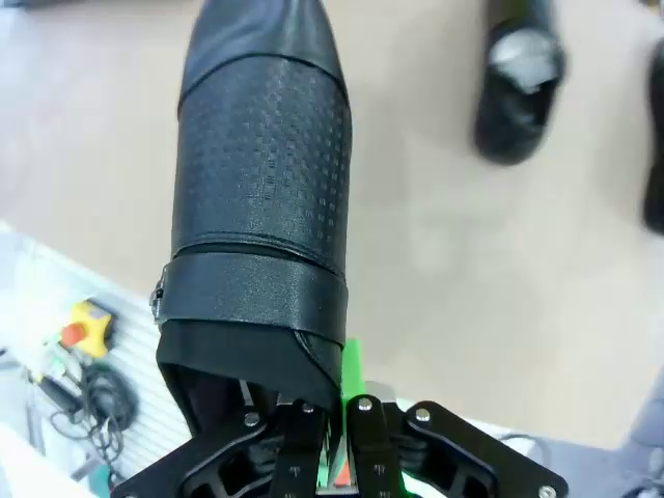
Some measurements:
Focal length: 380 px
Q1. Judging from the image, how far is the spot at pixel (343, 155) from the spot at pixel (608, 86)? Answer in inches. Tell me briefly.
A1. approx 16.1 in

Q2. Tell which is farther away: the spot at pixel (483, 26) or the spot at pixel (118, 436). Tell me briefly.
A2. The spot at pixel (118, 436) is further.

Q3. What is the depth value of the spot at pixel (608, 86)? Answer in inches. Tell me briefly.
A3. Roughly 12.7 in from the viewpoint.

